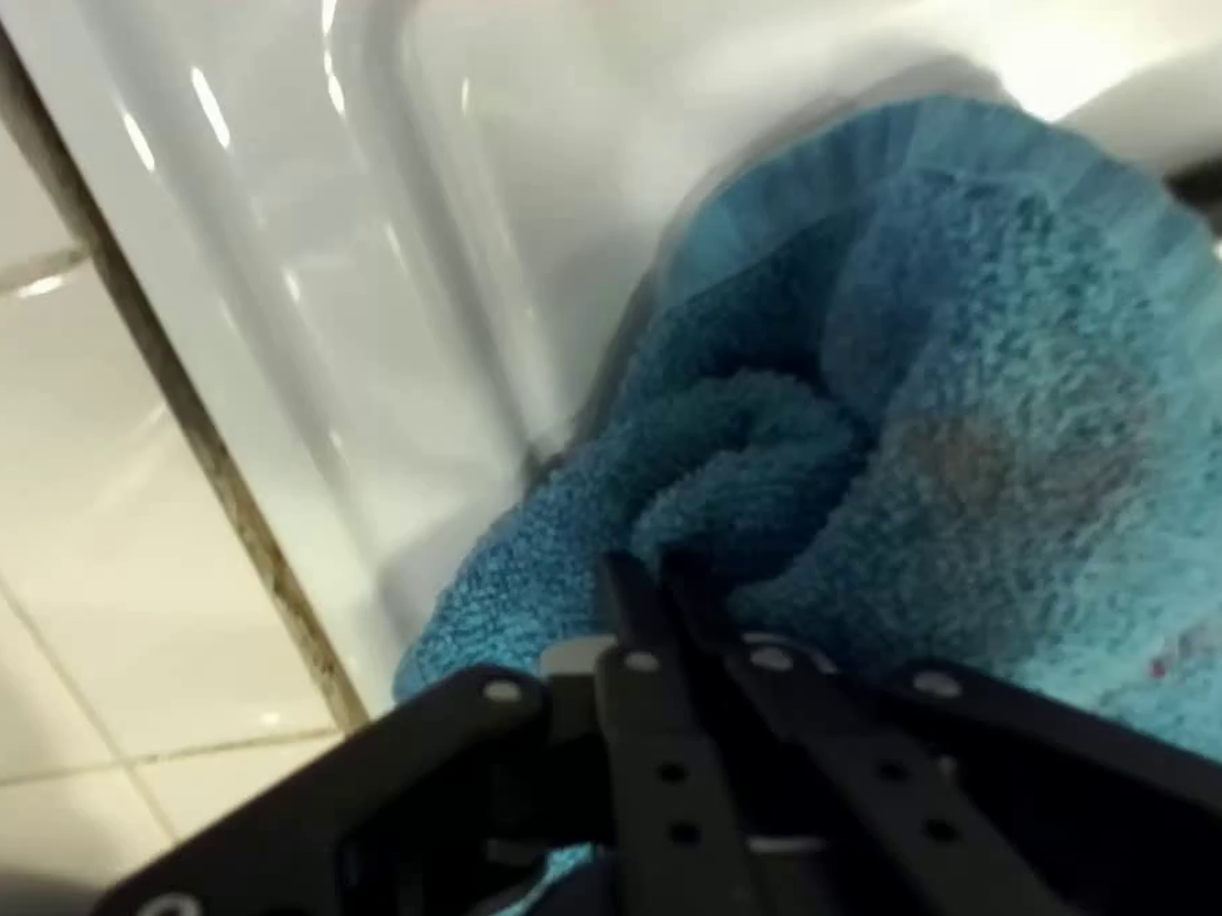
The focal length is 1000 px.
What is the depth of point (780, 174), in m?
0.155
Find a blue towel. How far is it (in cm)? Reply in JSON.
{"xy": [1024, 451], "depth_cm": 12.7}
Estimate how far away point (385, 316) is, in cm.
17.6
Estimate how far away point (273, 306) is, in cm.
17.4
